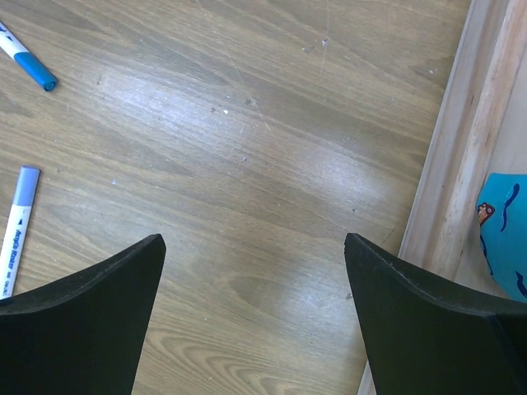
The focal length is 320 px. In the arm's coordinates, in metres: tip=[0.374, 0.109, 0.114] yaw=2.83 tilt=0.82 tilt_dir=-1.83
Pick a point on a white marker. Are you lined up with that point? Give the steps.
White marker: pixel (28, 178)
Spot straight below the gripper: (264, 218)
Offset right in the image: about -0.183 m
Offset up in the image: about 0.033 m
Image right, in the arm's axes = (cos(yaw), sin(yaw)) = (cos(2.83), sin(2.83)) = (-0.952, 0.307)
Image up, in the arm's axes = (-sin(yaw), cos(yaw)) = (-0.307, -0.952)
Move = offset right * image right + offset up * image up = -0.183 * (-0.952, 0.307) + 0.033 * (-0.307, -0.952) = (0.164, -0.088) m
Goal = tip + move = (0.374, 0.109) + (0.164, -0.088) = (0.538, 0.021) m
Distance to move = sqrt(0.164^2 + (-0.088)^2) = 0.186 m
Lined up (within 0.02 m)? 0.186 >= 0.02, so no
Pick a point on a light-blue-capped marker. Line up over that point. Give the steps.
Light-blue-capped marker: pixel (25, 62)
Spot straight below the gripper: (264, 218)
Offset right in the image: about -0.176 m
Offset up in the image: about 0.119 m
Image right, in the arm's axes = (cos(yaw), sin(yaw)) = (cos(2.83), sin(2.83)) = (-0.952, 0.307)
Image up, in the arm's axes = (-sin(yaw), cos(yaw)) = (-0.307, -0.952)
Move = offset right * image right + offset up * image up = -0.176 * (-0.952, 0.307) + 0.119 * (-0.307, -0.952) = (0.131, -0.167) m
Goal = tip + move = (0.374, 0.109) + (0.131, -0.167) = (0.505, -0.058) m
Distance to move = sqrt(0.131^2 + (-0.167)^2) = 0.212 m
Lined up already (within 0.02 m)? 0.212 >= 0.02, so no
